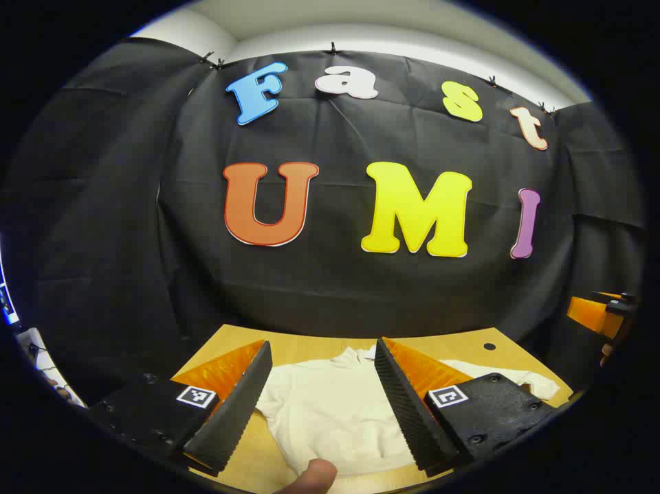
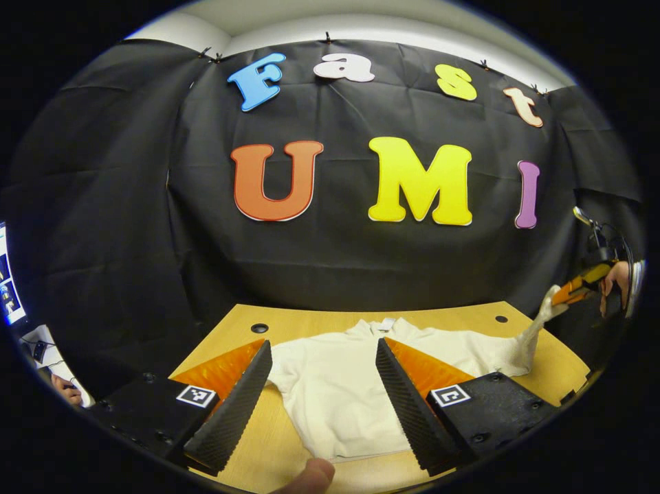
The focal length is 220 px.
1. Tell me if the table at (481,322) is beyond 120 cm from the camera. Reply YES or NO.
NO
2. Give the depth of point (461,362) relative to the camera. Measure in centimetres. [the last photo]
Around 37.8 cm
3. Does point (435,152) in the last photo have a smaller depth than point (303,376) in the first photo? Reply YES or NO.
NO
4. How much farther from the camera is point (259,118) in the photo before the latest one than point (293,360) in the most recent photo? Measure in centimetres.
15.0 cm
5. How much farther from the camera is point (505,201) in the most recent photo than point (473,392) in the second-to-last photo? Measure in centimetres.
51.9 cm
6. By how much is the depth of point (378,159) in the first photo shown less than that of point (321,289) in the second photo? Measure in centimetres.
9.8 cm
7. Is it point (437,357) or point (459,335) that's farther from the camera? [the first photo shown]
Point (459,335)
